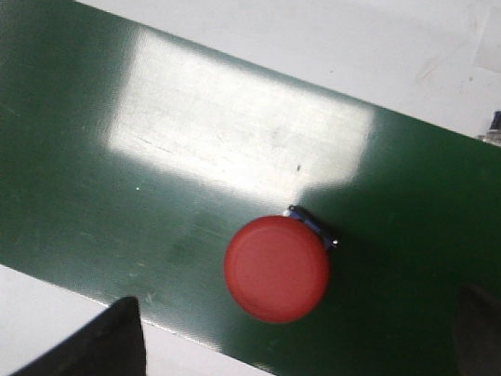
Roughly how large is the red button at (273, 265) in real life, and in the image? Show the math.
Real size ~ 3.6 cm
Opposite edges: (239, 231), (314, 306)
Apparent size = sqrt((314 - 239)**2 + (306 - 231)**2) = 106 px
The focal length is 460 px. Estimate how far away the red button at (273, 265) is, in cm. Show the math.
Depth = focal length * real size / apparent size = 460 * 3.6 / 106 = 15.6 cm
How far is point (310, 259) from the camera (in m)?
0.155
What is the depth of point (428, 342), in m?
0.228
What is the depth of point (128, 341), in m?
0.103
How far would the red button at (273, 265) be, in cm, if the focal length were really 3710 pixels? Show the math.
Depth = focal length * real size / apparent size = 3710 * 3.6 / 106 = 126.0 cm
